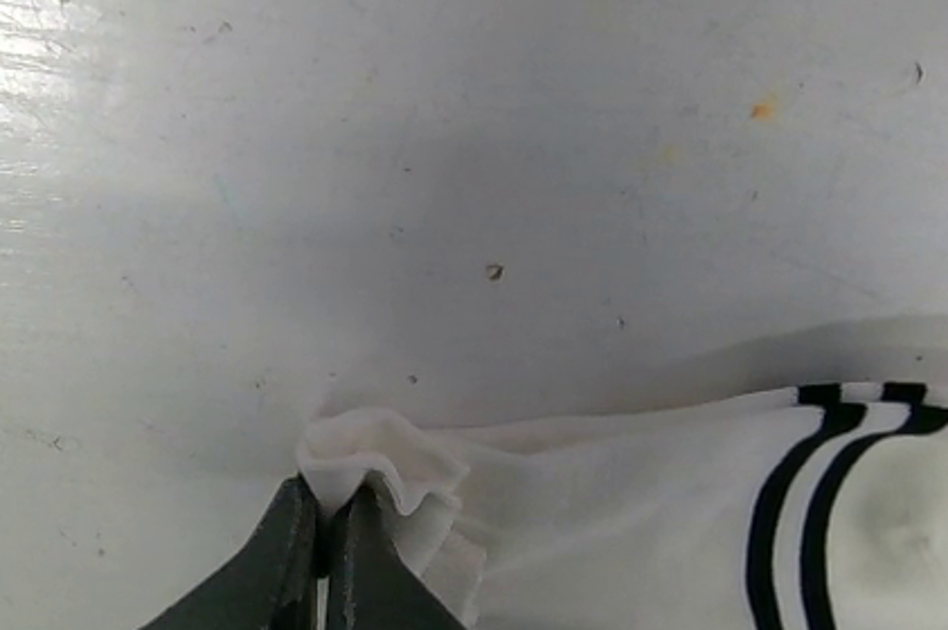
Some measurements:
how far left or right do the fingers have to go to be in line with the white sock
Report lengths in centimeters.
8.8cm right
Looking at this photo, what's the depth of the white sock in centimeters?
18.0cm
